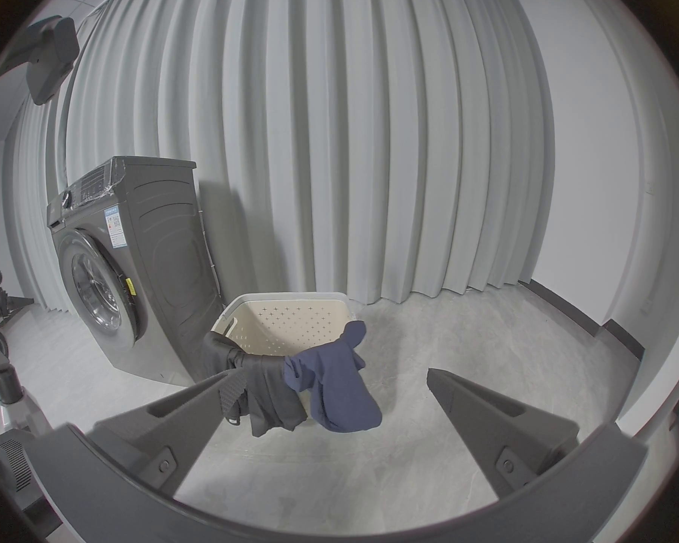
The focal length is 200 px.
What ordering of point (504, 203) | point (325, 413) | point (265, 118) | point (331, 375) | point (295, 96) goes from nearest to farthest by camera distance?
point (331, 375)
point (325, 413)
point (295, 96)
point (265, 118)
point (504, 203)

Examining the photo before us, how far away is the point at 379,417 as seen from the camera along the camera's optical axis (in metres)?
0.437

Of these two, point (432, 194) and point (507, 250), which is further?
point (507, 250)

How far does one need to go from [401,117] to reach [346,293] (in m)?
0.995

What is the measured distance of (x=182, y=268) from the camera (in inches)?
22.74

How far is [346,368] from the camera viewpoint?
1.278 feet

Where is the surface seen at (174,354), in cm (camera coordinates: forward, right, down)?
(50.1, -55.1, 28.1)

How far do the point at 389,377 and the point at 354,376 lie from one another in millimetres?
398

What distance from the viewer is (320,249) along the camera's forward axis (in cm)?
102.3

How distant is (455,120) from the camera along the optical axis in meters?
0.757

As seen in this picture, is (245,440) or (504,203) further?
(504,203)

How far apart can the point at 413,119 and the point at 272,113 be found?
663 millimetres

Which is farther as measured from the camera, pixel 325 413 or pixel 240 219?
pixel 240 219

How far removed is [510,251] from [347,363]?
57.30 inches

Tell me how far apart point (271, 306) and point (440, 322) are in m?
0.876

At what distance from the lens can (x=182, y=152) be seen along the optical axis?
2.368 feet

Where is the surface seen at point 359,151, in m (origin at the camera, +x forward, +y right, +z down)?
(0.843, 0.097, -0.567)

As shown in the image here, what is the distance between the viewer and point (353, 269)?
1101 mm

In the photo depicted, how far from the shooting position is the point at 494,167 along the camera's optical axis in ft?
2.970

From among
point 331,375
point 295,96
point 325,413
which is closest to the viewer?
point 331,375

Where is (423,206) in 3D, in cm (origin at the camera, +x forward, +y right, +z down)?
(102.2, 47.2, -36.3)

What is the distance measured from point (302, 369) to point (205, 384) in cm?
35.3

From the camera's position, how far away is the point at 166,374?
54.5cm
